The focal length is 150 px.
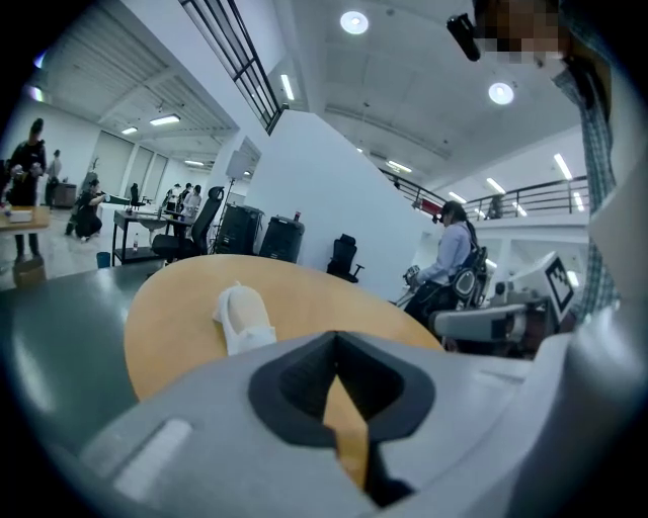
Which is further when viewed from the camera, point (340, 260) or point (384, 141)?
point (384, 141)

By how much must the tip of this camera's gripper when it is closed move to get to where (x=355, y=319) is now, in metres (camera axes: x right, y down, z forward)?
(0.081, 0.151, 0.372)

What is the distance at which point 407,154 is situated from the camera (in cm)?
435.8

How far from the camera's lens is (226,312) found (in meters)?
0.215

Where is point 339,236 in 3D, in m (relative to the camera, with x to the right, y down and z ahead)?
(0.199, -0.411, 2.854)

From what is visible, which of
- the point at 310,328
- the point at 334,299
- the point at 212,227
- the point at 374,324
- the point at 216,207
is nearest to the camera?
the point at 310,328

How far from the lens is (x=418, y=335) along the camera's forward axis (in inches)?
18.27

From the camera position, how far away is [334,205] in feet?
9.100

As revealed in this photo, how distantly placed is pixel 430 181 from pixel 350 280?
17.023 ft

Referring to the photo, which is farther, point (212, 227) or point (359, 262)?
point (359, 262)

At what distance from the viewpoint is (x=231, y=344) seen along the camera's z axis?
0.187 m

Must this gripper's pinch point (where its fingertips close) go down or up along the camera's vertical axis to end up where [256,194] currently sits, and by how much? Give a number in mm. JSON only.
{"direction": "up", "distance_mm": 1272}

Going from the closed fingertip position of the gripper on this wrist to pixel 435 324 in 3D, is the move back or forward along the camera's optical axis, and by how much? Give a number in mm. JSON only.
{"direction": "forward", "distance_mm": 29}

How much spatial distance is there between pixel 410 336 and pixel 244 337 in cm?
49.6

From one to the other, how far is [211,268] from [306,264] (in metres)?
2.378

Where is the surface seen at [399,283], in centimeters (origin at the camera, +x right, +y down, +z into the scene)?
(153.2, 56.8, 313.2)

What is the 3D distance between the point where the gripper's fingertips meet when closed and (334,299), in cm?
49.5

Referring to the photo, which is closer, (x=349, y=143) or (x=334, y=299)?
(x=334, y=299)

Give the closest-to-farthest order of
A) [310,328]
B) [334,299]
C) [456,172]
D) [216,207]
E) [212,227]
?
[310,328] < [334,299] < [216,207] < [212,227] < [456,172]

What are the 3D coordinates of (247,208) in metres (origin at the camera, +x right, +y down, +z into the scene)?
(-1.257, -0.757, 2.125)

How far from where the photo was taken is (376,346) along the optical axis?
0.262 ft

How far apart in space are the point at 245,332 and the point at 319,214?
2725 mm

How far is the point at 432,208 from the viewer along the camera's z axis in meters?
3.882

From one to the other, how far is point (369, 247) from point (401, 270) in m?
0.915

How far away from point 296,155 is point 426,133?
3.957 metres

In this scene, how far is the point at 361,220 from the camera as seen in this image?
2.868 m

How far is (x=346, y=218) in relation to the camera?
2.828m
